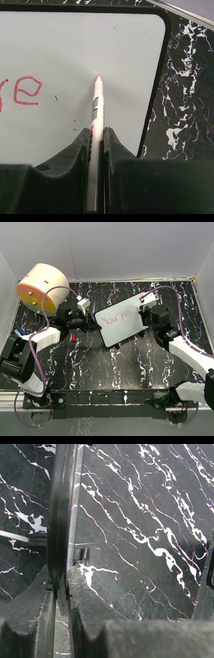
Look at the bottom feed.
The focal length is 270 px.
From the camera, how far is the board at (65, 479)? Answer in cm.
8.4 centimeters

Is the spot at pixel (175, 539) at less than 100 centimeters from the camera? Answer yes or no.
yes

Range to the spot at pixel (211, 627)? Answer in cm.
3.5 centimeters

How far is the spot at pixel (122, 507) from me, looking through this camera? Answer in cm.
38.1 centimeters

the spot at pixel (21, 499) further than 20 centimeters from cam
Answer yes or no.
yes

